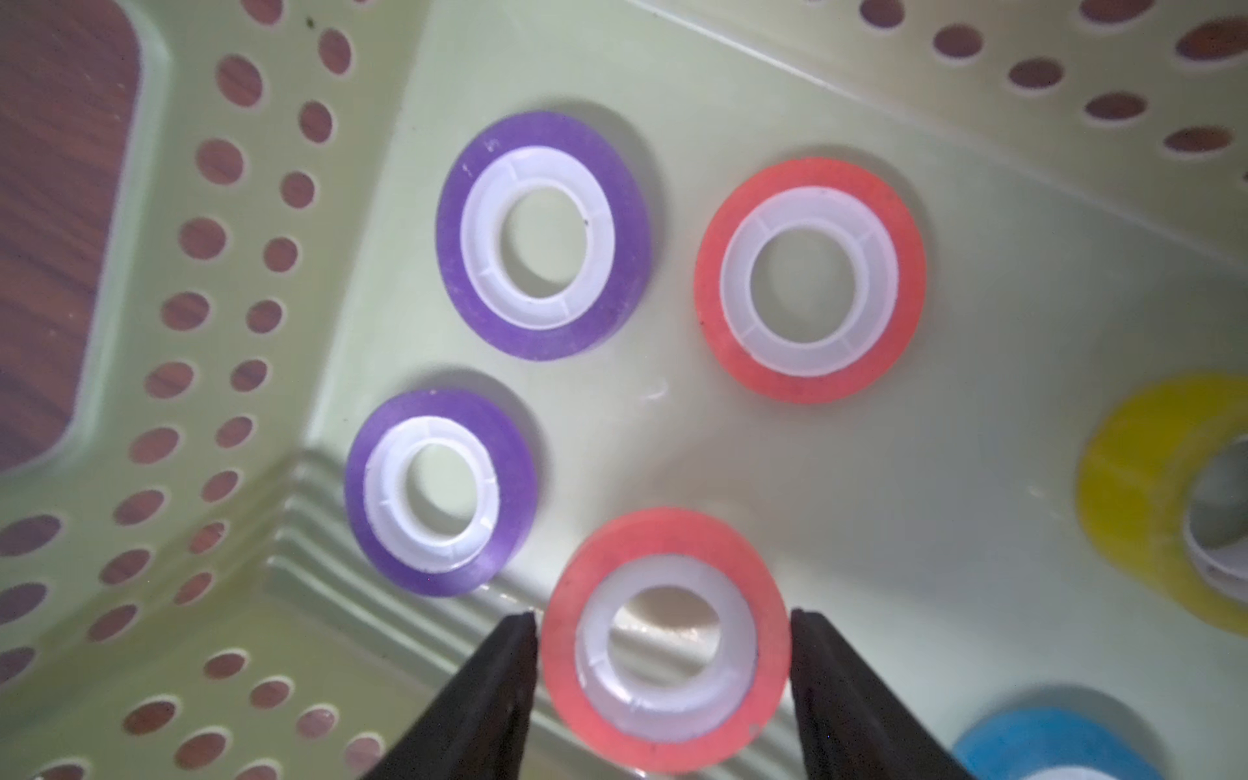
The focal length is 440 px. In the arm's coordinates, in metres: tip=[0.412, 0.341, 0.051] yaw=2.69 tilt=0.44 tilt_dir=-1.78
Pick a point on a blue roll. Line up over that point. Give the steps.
Blue roll: pixel (1040, 736)
Where the gripper would land: (672, 581)
Error right in the picture ≈ 0.095 m
Error up in the picture ≈ -0.032 m
Picture right, in the arm's axes = (cos(yaw), sin(yaw)) = (cos(2.69), sin(2.69)) = (-0.900, 0.436)
Picture up, in the arm's axes = (-sin(yaw), cos(yaw)) = (-0.436, -0.900)
Move = error right * picture right + error up * picture up = 0.095 * (-0.900, 0.436) + (-0.032) * (-0.436, -0.900) = (-0.072, 0.070) m
Goal = tip + move = (0.412, 0.341) + (-0.072, 0.070) = (0.340, 0.411) m
Length of the move = sqrt((-0.072)^2 + 0.070^2) = 0.100 m
Lined up already (within 0.02 m)? 0.100 >= 0.02, so no
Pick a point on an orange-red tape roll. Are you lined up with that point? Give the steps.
Orange-red tape roll: pixel (676, 533)
Where the gripper would land: (672, 581)
Error right in the picture ≈ 0.002 m
Error up in the picture ≈ 0.023 m
Picture right, in the arm's axes = (cos(yaw), sin(yaw)) = (cos(2.69), sin(2.69)) = (-0.900, 0.436)
Picture up, in the arm's axes = (-sin(yaw), cos(yaw)) = (-0.436, -0.900)
Move = error right * picture right + error up * picture up = 0.002 * (-0.900, 0.436) + 0.023 * (-0.436, -0.900) = (-0.012, -0.020) m
Goal = tip + move = (0.412, 0.341) + (-0.012, -0.020) = (0.400, 0.321) m
Length of the move = sqrt((-0.012)^2 + (-0.020)^2) = 0.023 m
Lined up (within 0.02 m)? 0.023 >= 0.02, so no
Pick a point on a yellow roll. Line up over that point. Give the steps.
Yellow roll: pixel (1135, 472)
Where the gripper would land: (672, 581)
Error right in the picture ≈ 0.102 m
Error up in the picture ≈ 0.035 m
Picture right, in the arm's axes = (cos(yaw), sin(yaw)) = (cos(2.69), sin(2.69)) = (-0.900, 0.436)
Picture up, in the arm's axes = (-sin(yaw), cos(yaw)) = (-0.436, -0.900)
Move = error right * picture right + error up * picture up = 0.102 * (-0.900, 0.436) + 0.035 * (-0.436, -0.900) = (-0.107, 0.013) m
Goal = tip + move = (0.412, 0.341) + (-0.107, 0.013) = (0.305, 0.354) m
Length of the move = sqrt((-0.107)^2 + 0.013^2) = 0.108 m
Lined up already (within 0.02 m)? 0.108 >= 0.02, so no
